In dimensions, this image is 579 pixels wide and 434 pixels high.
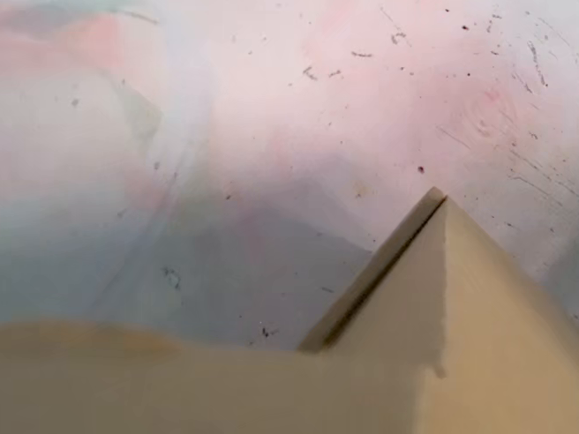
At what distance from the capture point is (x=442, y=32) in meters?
0.295

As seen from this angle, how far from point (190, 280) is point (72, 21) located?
0.104 m

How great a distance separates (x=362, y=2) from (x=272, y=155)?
0.321ft

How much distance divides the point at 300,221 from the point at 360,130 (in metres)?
0.052

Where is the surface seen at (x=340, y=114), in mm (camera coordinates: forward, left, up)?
(256, -23, 40)

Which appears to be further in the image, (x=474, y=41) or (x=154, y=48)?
(x=474, y=41)

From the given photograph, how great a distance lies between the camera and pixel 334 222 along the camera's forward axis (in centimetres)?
23.3

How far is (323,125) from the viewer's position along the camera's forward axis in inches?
9.89

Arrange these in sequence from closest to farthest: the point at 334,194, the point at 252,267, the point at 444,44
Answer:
1. the point at 252,267
2. the point at 334,194
3. the point at 444,44

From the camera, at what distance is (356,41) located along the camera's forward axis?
0.906 feet

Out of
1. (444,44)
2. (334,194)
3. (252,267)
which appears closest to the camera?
(252,267)

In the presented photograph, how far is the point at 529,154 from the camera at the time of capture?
27.7 centimetres

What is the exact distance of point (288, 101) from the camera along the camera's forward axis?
251 mm

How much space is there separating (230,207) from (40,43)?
86 millimetres

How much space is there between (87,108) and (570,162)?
22.0 cm

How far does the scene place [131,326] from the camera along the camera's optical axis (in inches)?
7.82

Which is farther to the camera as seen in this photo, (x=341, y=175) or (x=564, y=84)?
(x=564, y=84)

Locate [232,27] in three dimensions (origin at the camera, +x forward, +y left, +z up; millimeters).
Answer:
(259, 22, 73)

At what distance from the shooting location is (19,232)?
0.203 metres

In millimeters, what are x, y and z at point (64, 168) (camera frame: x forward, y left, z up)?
(216, 73, 15)

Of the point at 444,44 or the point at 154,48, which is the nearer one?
the point at 154,48

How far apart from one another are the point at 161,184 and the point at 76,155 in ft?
0.093

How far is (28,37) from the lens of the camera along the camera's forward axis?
0.761 feet
